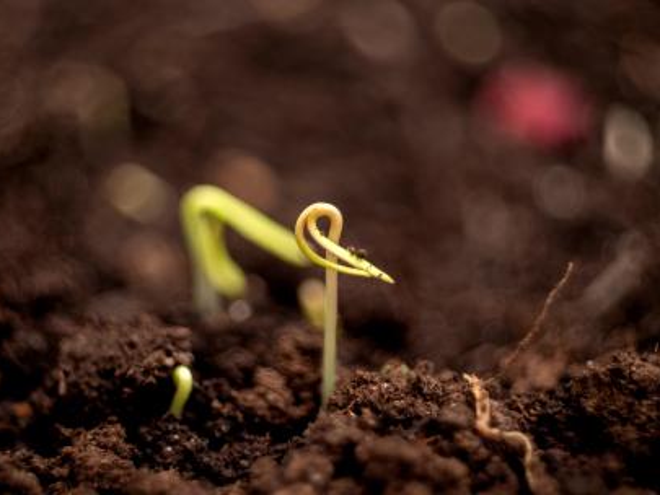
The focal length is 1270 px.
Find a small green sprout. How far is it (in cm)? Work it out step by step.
Position in the image: (331, 277)
Opposite edges: (326, 403), (328, 204)
Size in the image = √((328 - 326)² + (403 - 204)²) = 199 px
True size ≈ 2.4 cm
Depth = focal length × true size / size in the image = 1270 × 2.4 / 199 = 15.3 cm
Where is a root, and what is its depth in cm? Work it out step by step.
Position in the image: (496, 432)
Opposite edges: (463, 375), (532, 489)
Size in the image = √((532 - 463)² + (489 - 375)²) = 133 px
True size ≈ 1.5 cm
Depth = focal length × true size / size in the image = 1270 × 1.5 / 133 = 14.3 cm
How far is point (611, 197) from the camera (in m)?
0.216
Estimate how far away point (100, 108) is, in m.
0.228
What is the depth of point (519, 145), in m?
0.230
